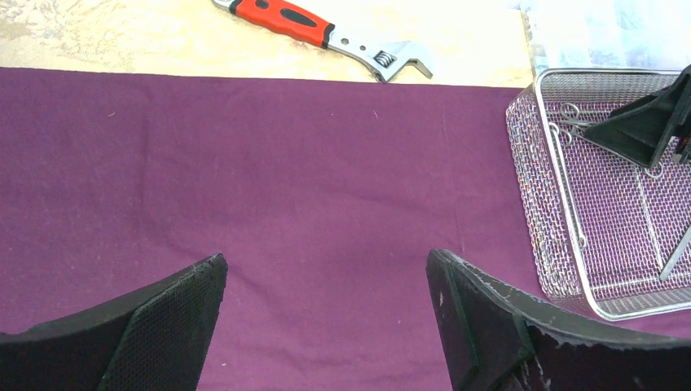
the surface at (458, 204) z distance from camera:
37.5 centimeters.
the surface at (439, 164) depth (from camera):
38.1 centimeters.
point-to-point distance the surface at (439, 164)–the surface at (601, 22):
28.2 centimeters.
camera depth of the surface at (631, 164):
43.0 centimeters.
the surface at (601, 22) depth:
42.6 centimeters.
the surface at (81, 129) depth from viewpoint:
31.9 centimeters.
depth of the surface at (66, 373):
6.0 centimeters.
